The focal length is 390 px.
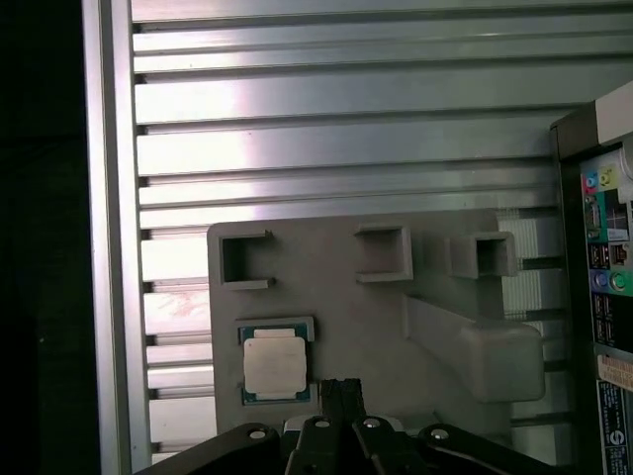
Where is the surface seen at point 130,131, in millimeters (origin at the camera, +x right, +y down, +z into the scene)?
(-141, -85, 295)

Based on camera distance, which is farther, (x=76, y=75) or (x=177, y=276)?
(x=76, y=75)

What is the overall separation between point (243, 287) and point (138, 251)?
0.328 feet

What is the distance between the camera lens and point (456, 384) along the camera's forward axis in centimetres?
29.0

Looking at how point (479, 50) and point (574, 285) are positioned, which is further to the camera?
point (479, 50)

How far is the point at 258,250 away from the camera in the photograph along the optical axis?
0.29 m

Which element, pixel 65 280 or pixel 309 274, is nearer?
pixel 309 274

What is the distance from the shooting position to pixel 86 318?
1111 millimetres

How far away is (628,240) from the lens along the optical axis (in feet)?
0.81

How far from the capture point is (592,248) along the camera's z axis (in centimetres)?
27.7

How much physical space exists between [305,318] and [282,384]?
0.158 ft

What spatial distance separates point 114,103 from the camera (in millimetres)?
296

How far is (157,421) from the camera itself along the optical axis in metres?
0.29

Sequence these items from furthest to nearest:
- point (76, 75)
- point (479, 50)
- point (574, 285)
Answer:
point (76, 75)
point (479, 50)
point (574, 285)

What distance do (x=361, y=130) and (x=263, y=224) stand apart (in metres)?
0.10

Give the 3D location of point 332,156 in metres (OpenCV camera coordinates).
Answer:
(0.013, -0.065, 0.298)

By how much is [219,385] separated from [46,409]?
1138 millimetres

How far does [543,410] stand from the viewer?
0.30m

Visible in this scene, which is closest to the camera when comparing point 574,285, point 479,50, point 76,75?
point 574,285

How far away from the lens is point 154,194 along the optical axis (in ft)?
0.97

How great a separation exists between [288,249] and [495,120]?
0.620ft

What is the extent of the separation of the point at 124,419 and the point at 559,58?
0.43 m

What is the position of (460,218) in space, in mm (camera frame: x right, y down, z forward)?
(109, -19, 295)
